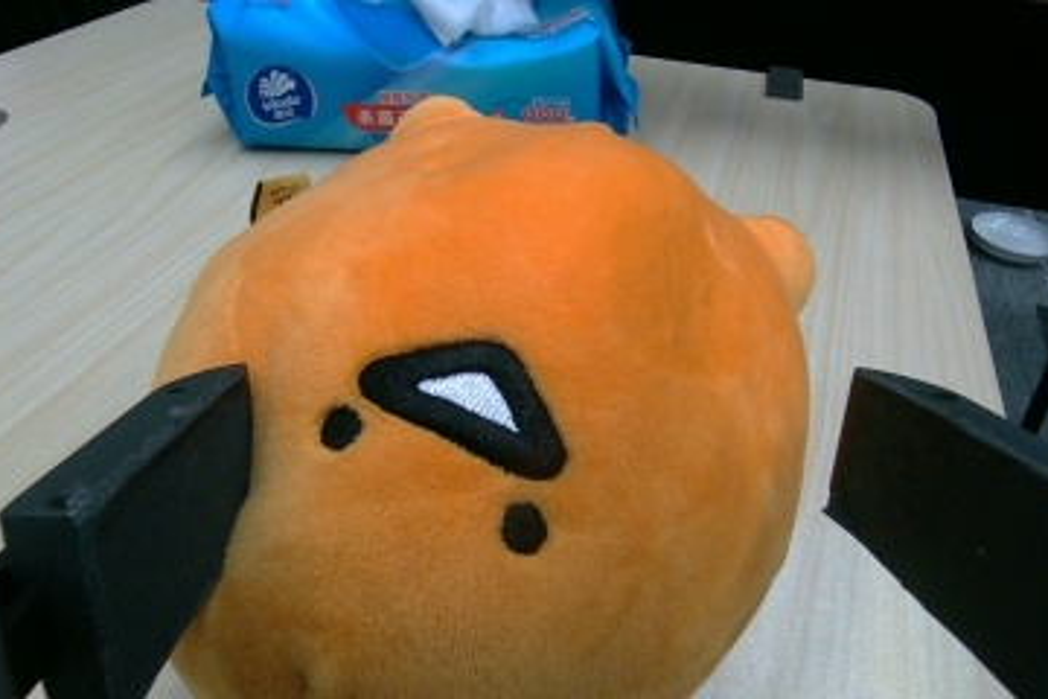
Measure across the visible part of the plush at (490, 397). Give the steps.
Physical span ≈ 8.1 cm
Endpoints: (251, 397), (807, 397)
Apparent span = 807 − 251 = 556 px
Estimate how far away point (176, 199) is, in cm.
29.7
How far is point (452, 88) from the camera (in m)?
0.29
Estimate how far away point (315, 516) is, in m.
0.08
